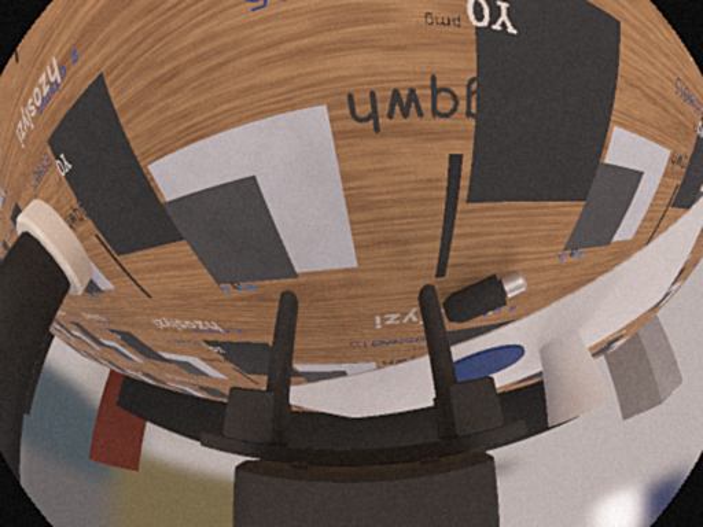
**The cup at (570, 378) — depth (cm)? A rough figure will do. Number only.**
16

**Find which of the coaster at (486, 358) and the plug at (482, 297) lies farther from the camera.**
coaster

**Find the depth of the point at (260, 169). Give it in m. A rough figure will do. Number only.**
0.08

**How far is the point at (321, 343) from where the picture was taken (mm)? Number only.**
179

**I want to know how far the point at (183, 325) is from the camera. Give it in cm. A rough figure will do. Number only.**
17

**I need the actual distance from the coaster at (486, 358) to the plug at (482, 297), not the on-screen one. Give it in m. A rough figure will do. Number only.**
0.14

